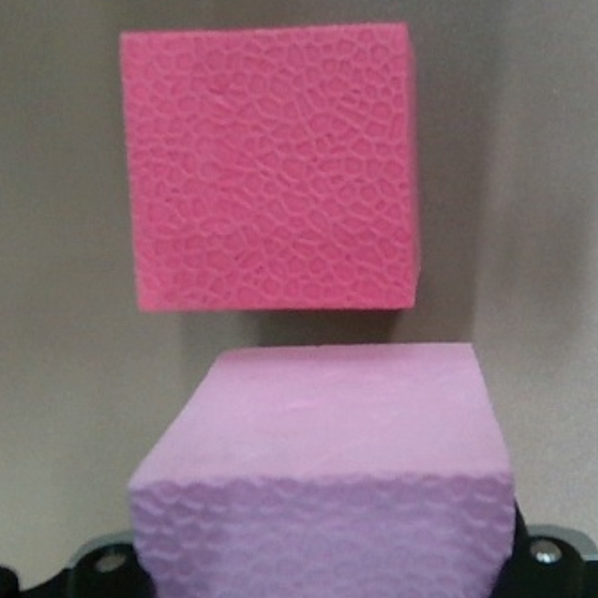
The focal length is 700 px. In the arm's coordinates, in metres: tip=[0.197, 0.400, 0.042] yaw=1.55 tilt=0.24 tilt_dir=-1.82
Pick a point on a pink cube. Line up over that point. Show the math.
Pink cube: pixel (323, 518)
Spot straight below the gripper: (346, 486)
Gap right in the picture ≈ 0.014 m (as if seen from straight overhead; perspective puts the point's pixel left of the landing spot)
Gap up in the picture ≈ 0.020 m (as if seen from straight overhead; perspective puts the point's pixel below the landing spot)
Picture right, in the arm's axes = (cos(yaw), sin(yaw)) = (cos(1.55), sin(1.55)) = (0.021, 1.000)
Picture up, in the arm's axes = (-sin(yaw), cos(yaw)) = (-1.000, 0.021)
Move = gap right · picture right + gap up · picture up = 0.014 · (0.021, 1.000) + 0.020 · (-1.000, 0.021) = (-0.020, 0.014) m
New position = tip + move = (0.197, 0.400) + (-0.020, 0.014) = (0.177, 0.414) m
Distance to move = √((-0.020)² + 0.014²) = 0.024 m
Lined up before the move (within 0.02 m)? 0.024 ≥ 0.02, so no
